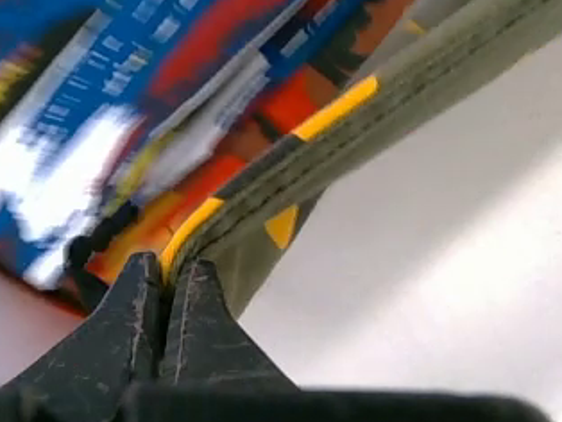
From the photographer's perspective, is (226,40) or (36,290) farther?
(36,290)

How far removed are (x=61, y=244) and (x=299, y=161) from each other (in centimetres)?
22.6

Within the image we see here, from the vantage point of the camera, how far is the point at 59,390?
77mm

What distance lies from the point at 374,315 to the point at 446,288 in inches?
1.52

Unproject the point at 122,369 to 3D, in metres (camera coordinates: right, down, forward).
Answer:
(-0.020, 0.020, 0.086)

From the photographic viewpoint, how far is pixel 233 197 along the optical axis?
149 millimetres

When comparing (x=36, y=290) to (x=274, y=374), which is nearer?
(x=274, y=374)

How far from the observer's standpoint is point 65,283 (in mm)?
368

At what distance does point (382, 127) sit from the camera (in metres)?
0.16

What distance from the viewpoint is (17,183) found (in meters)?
0.35

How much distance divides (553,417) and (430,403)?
0.32 meters

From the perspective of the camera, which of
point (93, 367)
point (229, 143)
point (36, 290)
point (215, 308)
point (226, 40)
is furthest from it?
point (36, 290)

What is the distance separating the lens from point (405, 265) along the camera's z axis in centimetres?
35.2

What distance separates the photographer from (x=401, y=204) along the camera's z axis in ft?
1.15

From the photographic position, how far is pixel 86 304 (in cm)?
38.2

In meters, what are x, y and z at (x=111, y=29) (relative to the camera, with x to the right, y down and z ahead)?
(-0.078, -0.084, 0.316)

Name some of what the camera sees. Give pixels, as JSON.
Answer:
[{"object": "leg", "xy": [450, 49]}]

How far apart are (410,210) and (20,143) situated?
7.76 inches
